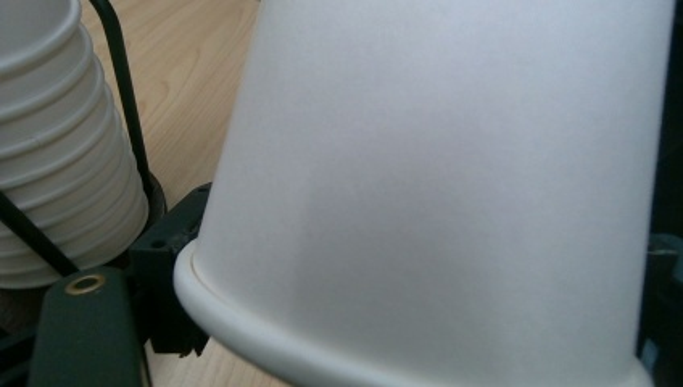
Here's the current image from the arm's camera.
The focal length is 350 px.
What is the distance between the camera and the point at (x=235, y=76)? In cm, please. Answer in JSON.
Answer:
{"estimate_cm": 33.7}
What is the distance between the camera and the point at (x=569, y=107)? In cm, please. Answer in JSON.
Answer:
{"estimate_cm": 4.9}
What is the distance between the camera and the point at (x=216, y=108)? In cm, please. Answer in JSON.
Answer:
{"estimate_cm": 30.1}
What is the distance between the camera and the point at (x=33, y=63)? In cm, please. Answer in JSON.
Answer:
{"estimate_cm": 11.0}
